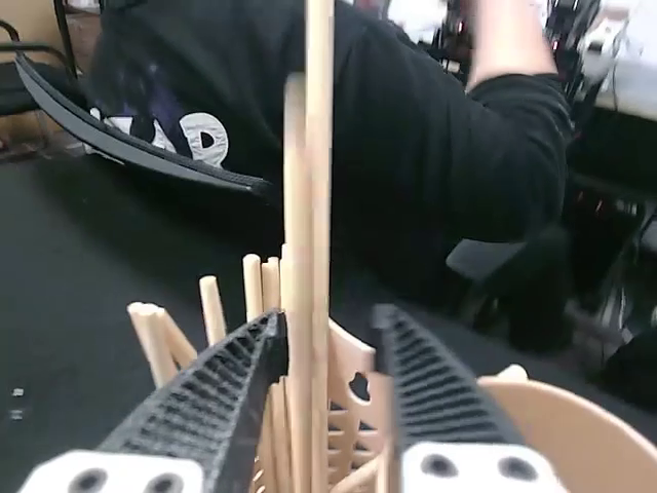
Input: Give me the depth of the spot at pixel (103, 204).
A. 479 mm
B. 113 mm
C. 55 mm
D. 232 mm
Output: A.
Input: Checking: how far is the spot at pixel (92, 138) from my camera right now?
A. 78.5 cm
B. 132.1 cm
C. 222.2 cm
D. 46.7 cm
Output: D.
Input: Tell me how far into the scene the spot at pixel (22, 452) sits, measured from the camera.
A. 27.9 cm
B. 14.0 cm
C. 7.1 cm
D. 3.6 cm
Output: A.
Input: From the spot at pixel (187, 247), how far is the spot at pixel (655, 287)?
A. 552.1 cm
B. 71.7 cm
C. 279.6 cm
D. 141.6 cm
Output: D.
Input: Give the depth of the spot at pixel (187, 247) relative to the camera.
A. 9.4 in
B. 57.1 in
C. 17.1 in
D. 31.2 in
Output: C.
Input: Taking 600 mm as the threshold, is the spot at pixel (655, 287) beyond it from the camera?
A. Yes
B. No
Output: A.
